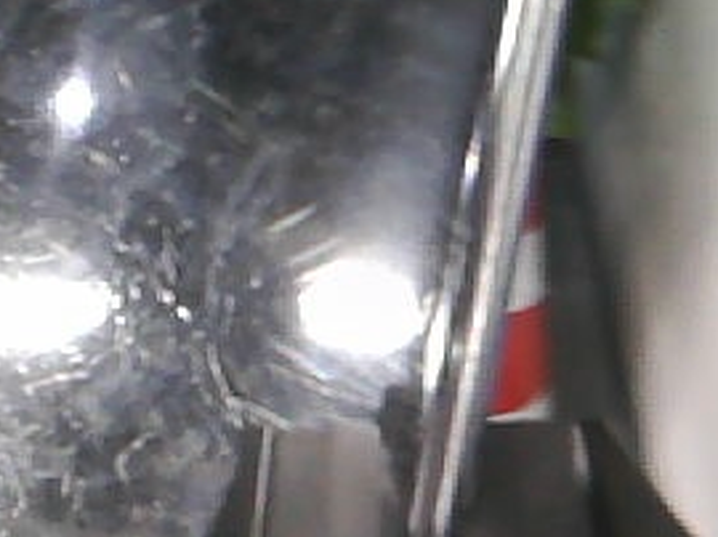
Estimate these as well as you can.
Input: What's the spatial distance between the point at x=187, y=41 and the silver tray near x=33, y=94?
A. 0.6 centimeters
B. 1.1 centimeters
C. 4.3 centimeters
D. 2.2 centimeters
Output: D
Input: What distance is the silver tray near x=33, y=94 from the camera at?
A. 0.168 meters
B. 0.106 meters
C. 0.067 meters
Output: A
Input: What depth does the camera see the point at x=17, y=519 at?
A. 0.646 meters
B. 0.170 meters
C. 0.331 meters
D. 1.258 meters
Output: B
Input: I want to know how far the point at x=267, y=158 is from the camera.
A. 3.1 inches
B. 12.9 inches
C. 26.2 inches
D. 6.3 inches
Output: D
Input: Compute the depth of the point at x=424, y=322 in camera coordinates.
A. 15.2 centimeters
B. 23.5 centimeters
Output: A
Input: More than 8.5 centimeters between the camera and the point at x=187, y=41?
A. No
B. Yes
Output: B
